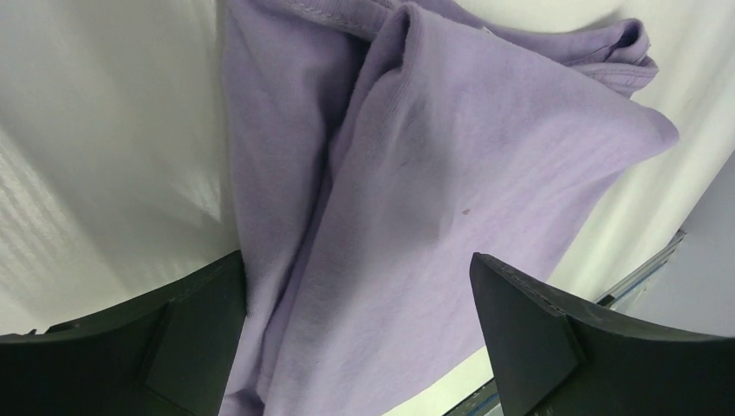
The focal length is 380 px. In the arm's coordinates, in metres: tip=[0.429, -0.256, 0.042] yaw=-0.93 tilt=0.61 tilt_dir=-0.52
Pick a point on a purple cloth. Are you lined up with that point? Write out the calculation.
Purple cloth: pixel (439, 132)
Going straight down, the gripper lands at: (359, 254)
Offset right in the picture ≈ 0.022 m
Offset up in the picture ≈ 0.052 m
Picture right, in the arm's axes = (cos(yaw), sin(yaw)) = (cos(-0.93), sin(-0.93)) = (0.598, -0.802)
Picture up, in the arm's axes = (-sin(yaw), cos(yaw)) = (0.802, 0.598)
Move = offset right × picture right + offset up × picture up = 0.022 × (0.598, -0.802) + 0.052 × (0.802, 0.598) = (0.055, 0.013) m
New position = tip + move = (0.429, -0.256) + (0.055, 0.013) = (0.484, -0.243) m
Distance to move = √(0.055² + 0.013²) = 0.057 m
Lined up (within 0.02 m)? 0.057 ≥ 0.02, so no
